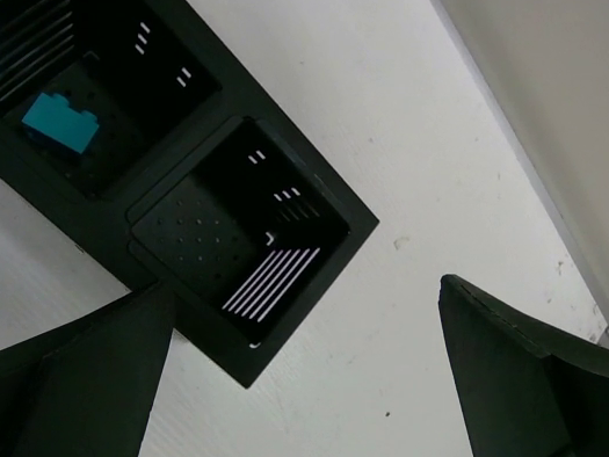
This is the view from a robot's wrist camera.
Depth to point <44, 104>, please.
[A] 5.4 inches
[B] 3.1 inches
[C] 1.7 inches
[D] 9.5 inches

D

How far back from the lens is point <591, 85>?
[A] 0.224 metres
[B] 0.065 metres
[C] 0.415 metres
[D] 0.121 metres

C

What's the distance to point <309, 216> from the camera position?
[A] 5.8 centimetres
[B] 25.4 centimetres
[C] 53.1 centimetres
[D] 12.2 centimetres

B

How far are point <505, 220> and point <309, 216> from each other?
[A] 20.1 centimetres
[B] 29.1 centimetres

B

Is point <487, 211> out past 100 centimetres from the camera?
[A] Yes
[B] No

B

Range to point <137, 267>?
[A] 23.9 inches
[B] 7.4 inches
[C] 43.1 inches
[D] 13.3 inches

B

